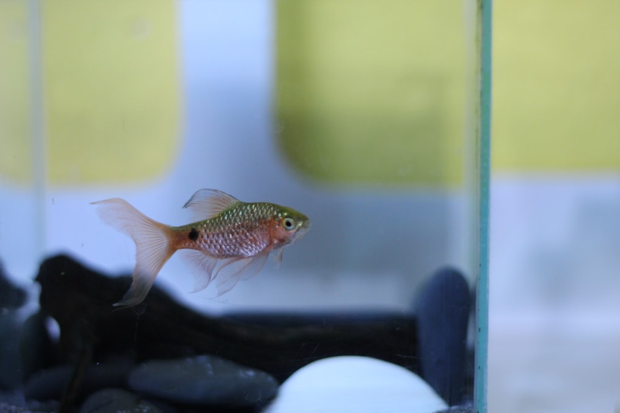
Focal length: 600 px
Q1. How much does the fish measure along its longest side?
A1. 6.0 centimetres.

Q2. What's the spatial distance between the fish near <204, 239> and the driftwood near <204, 332>?
A2. 4.0 centimetres.

Q3. How long is the dark rock near <203, 381>?
A3. 4.7 centimetres.

